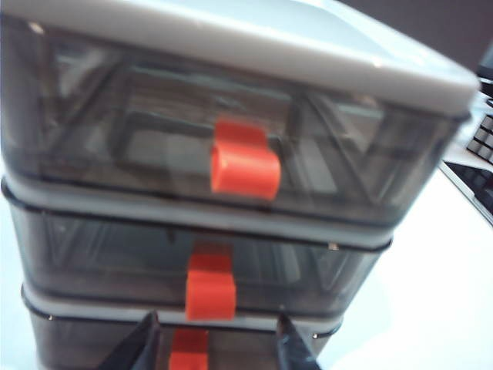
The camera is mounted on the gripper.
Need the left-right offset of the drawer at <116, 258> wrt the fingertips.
3.9 centimetres left
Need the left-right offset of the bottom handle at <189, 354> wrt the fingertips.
1.8 centimetres left
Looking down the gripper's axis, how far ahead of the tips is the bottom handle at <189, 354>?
3.0 centimetres
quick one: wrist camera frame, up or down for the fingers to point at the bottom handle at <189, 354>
down
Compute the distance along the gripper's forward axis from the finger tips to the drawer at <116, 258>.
3.0 centimetres
